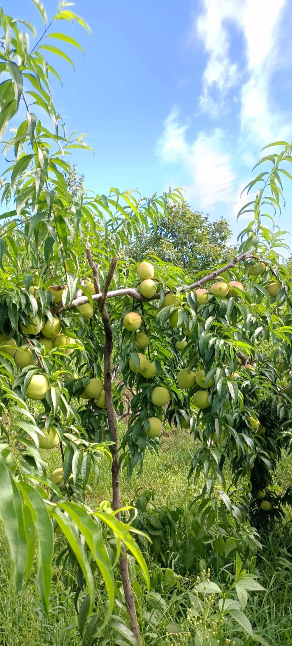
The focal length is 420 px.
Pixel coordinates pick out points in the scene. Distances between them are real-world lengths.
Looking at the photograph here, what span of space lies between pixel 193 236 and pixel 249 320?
6.04m

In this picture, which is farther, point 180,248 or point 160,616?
point 180,248

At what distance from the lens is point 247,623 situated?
4.58 ft

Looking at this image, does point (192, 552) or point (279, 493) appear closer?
point (192, 552)

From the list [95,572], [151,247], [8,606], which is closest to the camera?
[95,572]

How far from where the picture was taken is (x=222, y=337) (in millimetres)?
1462

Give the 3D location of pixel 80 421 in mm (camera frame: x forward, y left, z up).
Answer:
(1235, 194, -289)

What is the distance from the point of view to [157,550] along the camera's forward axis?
2.22 metres

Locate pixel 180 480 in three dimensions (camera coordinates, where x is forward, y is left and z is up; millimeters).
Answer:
(3562, -289, -1332)

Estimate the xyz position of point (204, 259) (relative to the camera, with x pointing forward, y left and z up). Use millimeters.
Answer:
(7082, -993, 1067)

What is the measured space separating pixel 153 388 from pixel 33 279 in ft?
2.00

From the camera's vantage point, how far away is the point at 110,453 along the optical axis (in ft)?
3.78

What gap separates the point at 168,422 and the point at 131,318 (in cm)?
58

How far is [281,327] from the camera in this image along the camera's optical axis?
1.55 meters

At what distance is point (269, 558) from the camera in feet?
7.66

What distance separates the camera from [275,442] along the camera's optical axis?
7.63ft

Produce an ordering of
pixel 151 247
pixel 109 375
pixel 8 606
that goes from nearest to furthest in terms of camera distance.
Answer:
pixel 109 375
pixel 8 606
pixel 151 247

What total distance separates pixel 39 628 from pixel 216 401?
4.35 feet

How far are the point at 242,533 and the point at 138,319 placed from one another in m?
1.22

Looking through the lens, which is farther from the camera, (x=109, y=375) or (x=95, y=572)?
(x=109, y=375)

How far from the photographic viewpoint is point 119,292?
145cm

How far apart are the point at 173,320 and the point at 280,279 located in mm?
508

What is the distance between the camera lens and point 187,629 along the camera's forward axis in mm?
1521
